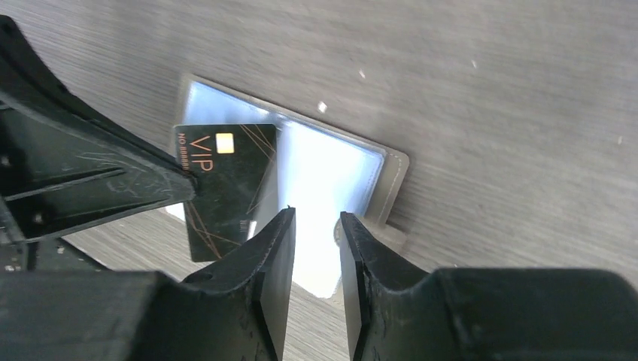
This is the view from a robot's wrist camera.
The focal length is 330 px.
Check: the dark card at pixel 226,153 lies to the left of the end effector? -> Yep
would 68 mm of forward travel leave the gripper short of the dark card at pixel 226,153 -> Nope
